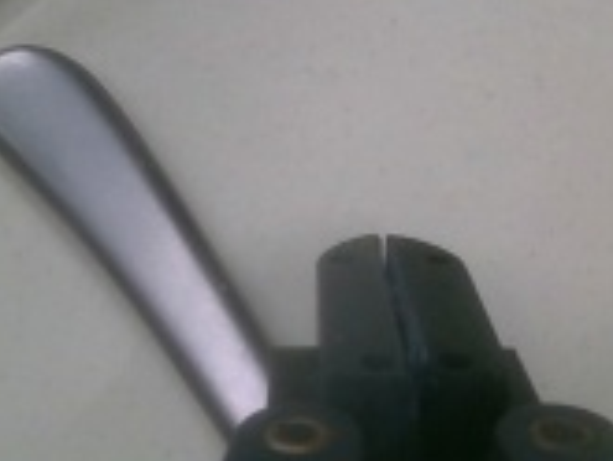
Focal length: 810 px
### Checking: how far is the steel handle @ <109, 210> from my camera right now?
Depth: 11.9 centimeters.

### From where this photo was taken, how far away is the spot at <510, 265>?
Depth: 12.0 centimeters.

### Please determine how far apart the spot at <551, 451> and the steel handle @ <109, 210> are.
Around 7.6 centimeters, point to point.

### Range to the spot at <284, 113>?
Somewhere near 12.8 centimeters.

### Pick the farther one: the spot at <343, 451> or the spot at <403, 72>.
The spot at <403, 72> is further away.

